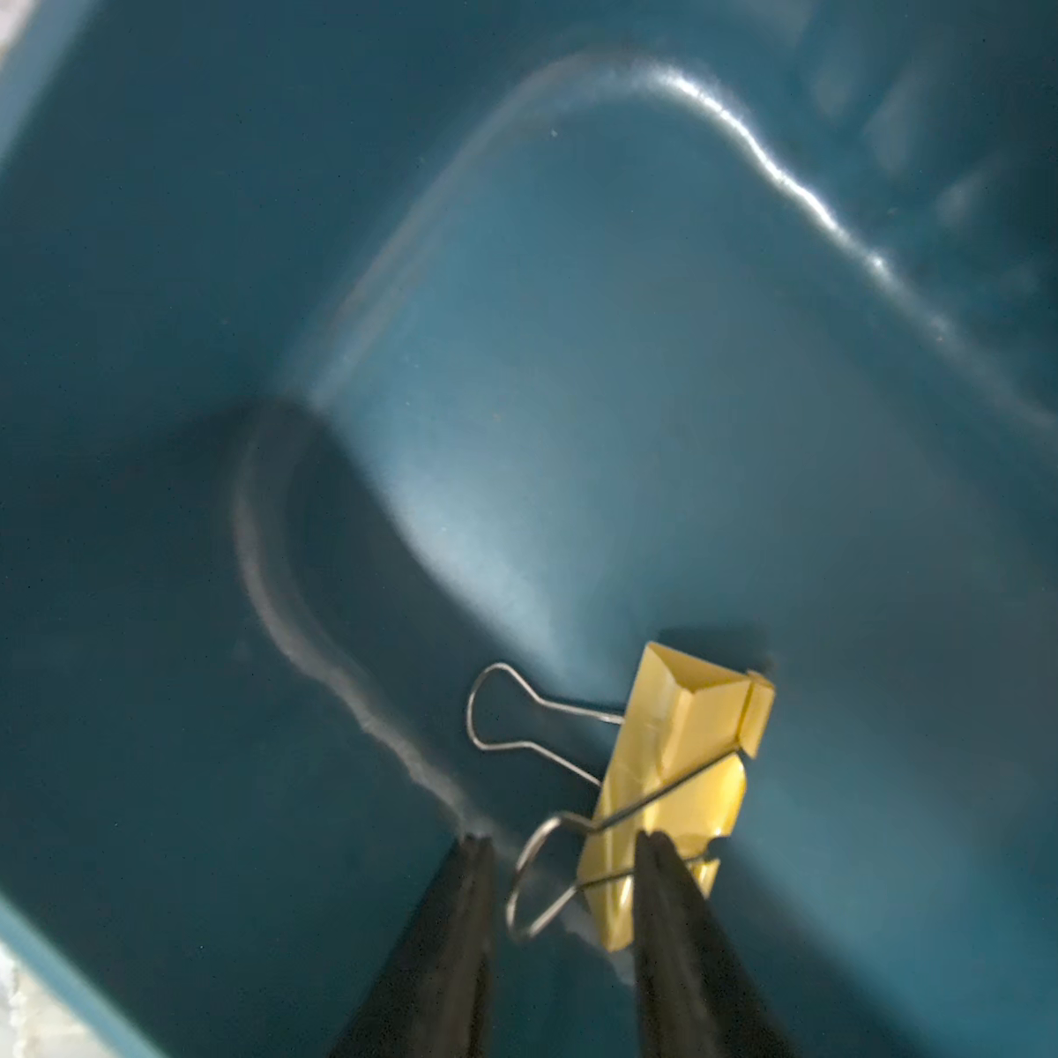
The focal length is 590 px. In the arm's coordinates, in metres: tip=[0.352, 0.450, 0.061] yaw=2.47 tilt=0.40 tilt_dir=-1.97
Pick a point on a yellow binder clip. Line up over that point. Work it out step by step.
Yellow binder clip: at (696, 711)
Where the gripper would land: (585, 764)
Gap right in the picture ≈ 0.021 m
Gap up in the picture ≈ 0.017 m
Picture right, in the arm's axes = (cos(yaw), sin(yaw)) = (cos(2.47), sin(2.47)) = (-0.783, 0.622)
Picture up, in the arm's axes = (-sin(yaw), cos(yaw)) = (-0.622, -0.783)
Move = gap right × picture right + gap up × picture up = 0.021 × (-0.783, 0.622) + 0.017 × (-0.622, -0.783) = (-0.027, 0.000) m
New position = tip + move = (0.352, 0.450) + (-0.027, 0.000) = (0.325, 0.450) m
Distance to move = √((-0.027)² + 0.000²) = 0.027 m
Lined up already (within 0.02 m)? 0.027 ≥ 0.02, so no
